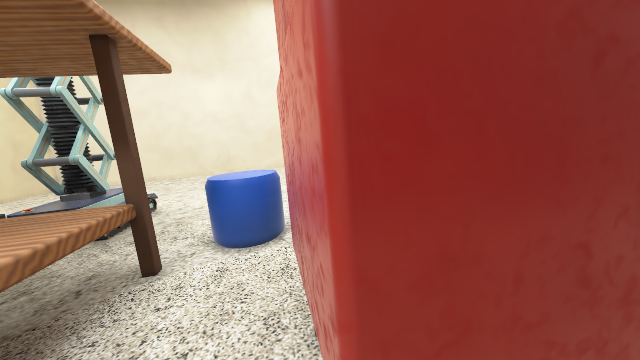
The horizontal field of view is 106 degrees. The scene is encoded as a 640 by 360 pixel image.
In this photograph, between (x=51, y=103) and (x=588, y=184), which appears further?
(x=51, y=103)

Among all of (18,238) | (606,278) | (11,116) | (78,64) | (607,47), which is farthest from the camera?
(11,116)

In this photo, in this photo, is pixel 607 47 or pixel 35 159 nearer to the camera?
pixel 607 47

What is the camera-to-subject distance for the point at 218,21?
12.535 ft

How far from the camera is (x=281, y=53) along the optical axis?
23.21 inches

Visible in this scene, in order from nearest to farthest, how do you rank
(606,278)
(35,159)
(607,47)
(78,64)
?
(607,47) → (606,278) → (78,64) → (35,159)

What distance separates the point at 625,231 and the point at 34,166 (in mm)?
2118

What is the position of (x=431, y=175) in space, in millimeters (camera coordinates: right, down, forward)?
(100, -4, 217)

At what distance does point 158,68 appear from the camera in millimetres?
1074

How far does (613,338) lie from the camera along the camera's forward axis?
307 mm

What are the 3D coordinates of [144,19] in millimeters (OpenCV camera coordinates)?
(-2614, -2390, 3612)

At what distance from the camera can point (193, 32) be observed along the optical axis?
377.0cm

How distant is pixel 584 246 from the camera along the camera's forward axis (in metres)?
0.272

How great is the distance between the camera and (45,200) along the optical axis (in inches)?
111.33

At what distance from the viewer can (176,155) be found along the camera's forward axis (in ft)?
13.005

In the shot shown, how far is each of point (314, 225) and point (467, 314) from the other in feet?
0.607

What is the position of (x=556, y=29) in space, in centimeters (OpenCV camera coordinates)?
(21.8, -13.9, 22.3)

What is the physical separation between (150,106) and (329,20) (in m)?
4.593

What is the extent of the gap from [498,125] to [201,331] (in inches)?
27.97

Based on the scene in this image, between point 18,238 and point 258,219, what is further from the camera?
point 258,219

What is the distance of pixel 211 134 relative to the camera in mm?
4031

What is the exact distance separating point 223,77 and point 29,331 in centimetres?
398.8

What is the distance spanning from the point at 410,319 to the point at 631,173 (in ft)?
0.983
